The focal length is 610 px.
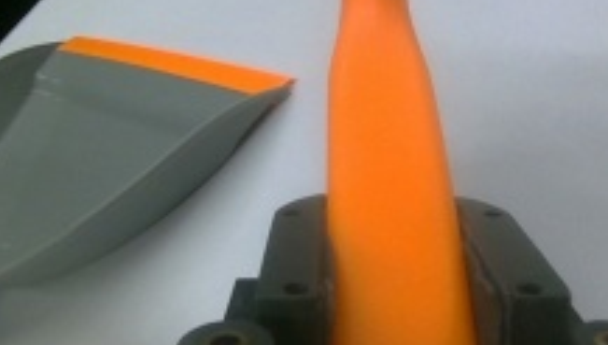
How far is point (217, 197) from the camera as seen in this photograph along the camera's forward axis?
0.741 ft

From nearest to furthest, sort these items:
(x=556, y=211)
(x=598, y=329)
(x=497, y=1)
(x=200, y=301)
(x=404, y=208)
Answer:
(x=598, y=329)
(x=404, y=208)
(x=556, y=211)
(x=200, y=301)
(x=497, y=1)

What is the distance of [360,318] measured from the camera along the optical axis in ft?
0.273

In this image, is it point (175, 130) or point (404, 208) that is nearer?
point (404, 208)

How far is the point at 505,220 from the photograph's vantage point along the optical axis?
95mm

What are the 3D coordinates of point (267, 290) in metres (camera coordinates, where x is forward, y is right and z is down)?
(0.077, -0.005, 0.015)

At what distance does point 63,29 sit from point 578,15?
30.4 centimetres

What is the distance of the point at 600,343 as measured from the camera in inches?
2.63

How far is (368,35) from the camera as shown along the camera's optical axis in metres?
0.103

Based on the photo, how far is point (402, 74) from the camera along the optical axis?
100 millimetres

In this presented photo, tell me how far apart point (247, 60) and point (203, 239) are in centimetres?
9.3

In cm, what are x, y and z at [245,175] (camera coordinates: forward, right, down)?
(22.7, -2.1, 0.1)

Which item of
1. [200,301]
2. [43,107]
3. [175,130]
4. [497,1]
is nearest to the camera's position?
[200,301]

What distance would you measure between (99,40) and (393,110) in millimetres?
283

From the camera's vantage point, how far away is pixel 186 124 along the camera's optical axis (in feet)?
0.833

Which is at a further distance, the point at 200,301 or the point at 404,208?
the point at 200,301

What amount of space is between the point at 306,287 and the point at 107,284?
0.542ft

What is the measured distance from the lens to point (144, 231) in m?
0.233

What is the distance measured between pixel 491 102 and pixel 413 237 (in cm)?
11.8

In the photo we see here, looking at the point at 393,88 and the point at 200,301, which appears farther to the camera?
the point at 200,301

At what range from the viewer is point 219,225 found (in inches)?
8.50

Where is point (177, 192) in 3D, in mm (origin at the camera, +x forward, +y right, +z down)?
(227, -46, 8)

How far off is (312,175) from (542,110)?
3.04 inches
